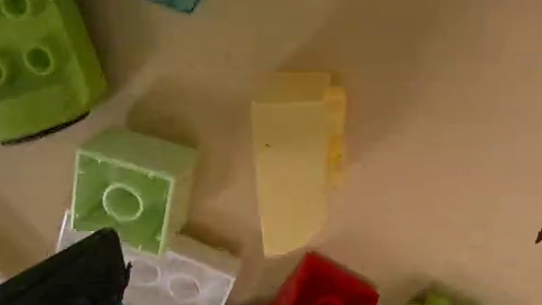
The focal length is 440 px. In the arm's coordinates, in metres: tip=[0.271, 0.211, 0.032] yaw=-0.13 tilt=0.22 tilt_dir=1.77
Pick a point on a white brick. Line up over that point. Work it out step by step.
White brick: at (187, 278)
Spot straight below the gripper: (349, 150)
Error right in the picture: about -0.057 m
Error up in the picture: about -0.047 m
Picture right, in the arm's axes = (cos(yaw), sin(yaw)) = (cos(-0.13), sin(-0.13)) = (0.992, -0.130)
Picture up, in the arm's axes = (-sin(yaw), cos(yaw)) = (0.130, 0.992)
Move = error right * picture right + error up * picture up = -0.057 * (0.992, -0.130) + (-0.047) * (0.130, 0.992) = (-0.063, -0.039) m
Goal = tip + move = (0.271, 0.211) + (-0.063, -0.039) = (0.208, 0.172) m
Distance to move = sqrt((-0.063)^2 + (-0.039)^2) = 0.074 m
Lined up to begin with (within 0.02 m)? 0.074 >= 0.02, so no
